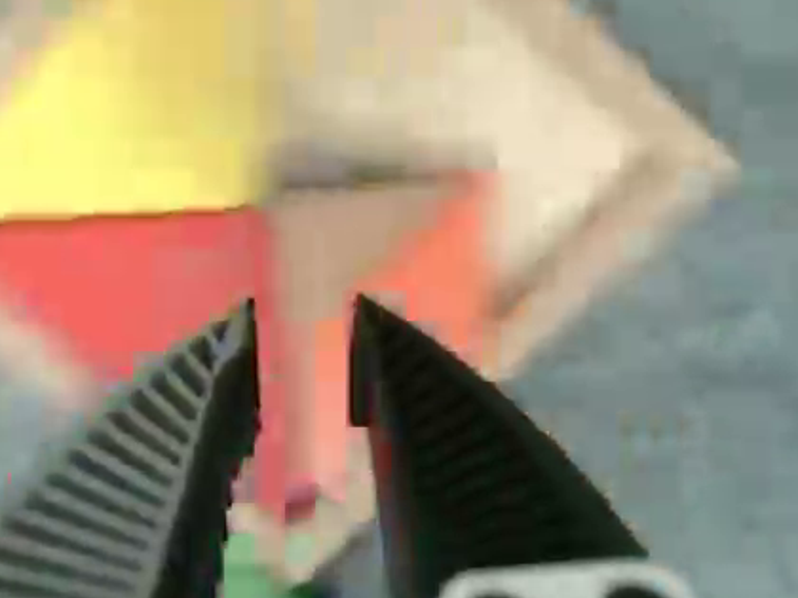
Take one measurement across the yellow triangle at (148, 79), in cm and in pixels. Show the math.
Physical size ≈ 4.4 cm
Opposite edges: (73, 15), (263, 178)
Size in the image = sqrt((263 - 73)^2 + (178 - 15)^2) = 250 px
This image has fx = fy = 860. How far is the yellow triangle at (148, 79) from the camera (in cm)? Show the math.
Distance from the camera = focal length * physical size / size in the image = 860 * 4.4 / 250 = 15.1 cm
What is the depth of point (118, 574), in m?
0.079
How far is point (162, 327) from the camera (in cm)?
16.3
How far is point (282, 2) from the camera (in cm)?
15.1
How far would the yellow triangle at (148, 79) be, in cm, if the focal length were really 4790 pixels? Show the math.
Distance from the camera = focal length * physical size / size in the image = 4790 * 4.4 / 250 = 84.3 cm
